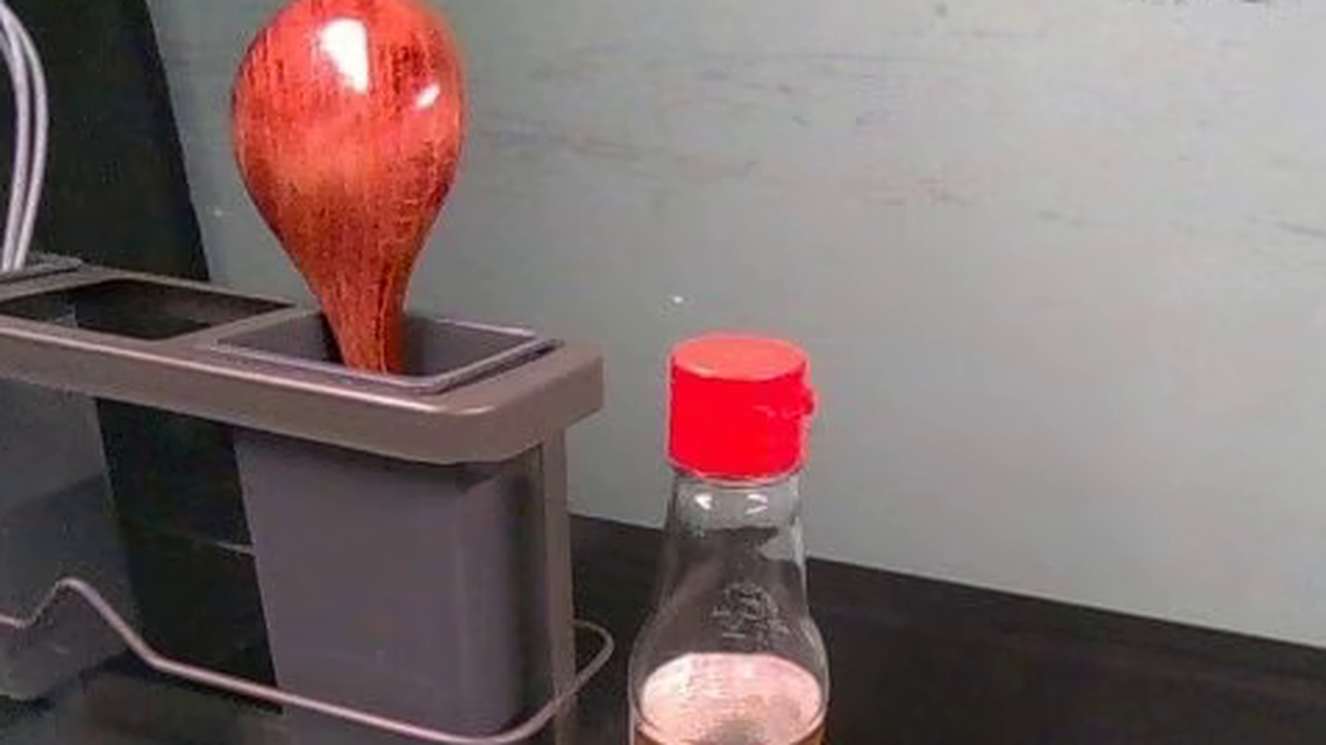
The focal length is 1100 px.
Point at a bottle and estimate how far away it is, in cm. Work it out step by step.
Location: (729, 682)
Edge pixels: (629, 676), (827, 676)
Size in the image = 827 - 629 = 198 px
True size ≈ 4.5 cm
Distance = focal length * true size / size in the image = 1100 * 4.5 / 198 = 25.0 cm
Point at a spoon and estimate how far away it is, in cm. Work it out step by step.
Location: (346, 93)
Edge pixels: (236, 141), (442, 197)
Size in the image = sqrt((442 - 236)^2 + (197 - 141)^2) = 213 px
True size ≈ 4.8 cm
Distance = focal length * true size / size in the image = 1100 * 4.8 / 213 = 24.8 cm
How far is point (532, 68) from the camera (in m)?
0.777
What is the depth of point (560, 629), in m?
0.262
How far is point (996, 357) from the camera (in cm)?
77.2
